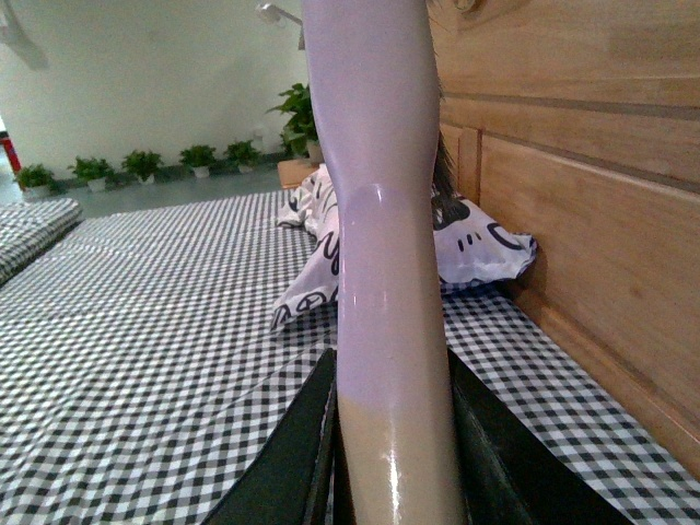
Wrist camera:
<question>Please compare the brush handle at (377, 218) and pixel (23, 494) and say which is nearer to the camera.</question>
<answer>brush handle at (377, 218)</answer>
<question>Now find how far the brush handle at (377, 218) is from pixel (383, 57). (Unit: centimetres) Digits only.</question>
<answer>4.5</answer>
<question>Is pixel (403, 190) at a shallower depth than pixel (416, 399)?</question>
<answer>No</answer>
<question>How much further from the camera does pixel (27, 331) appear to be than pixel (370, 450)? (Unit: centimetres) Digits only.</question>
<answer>70.0</answer>
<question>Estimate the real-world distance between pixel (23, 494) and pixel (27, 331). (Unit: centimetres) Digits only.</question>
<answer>42.7</answer>
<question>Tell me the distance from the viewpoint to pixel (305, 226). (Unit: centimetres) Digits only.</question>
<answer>103.5</answer>
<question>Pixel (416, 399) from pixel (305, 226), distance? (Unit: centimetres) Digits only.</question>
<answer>96.8</answer>
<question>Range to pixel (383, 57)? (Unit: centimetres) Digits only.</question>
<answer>11.3</answer>
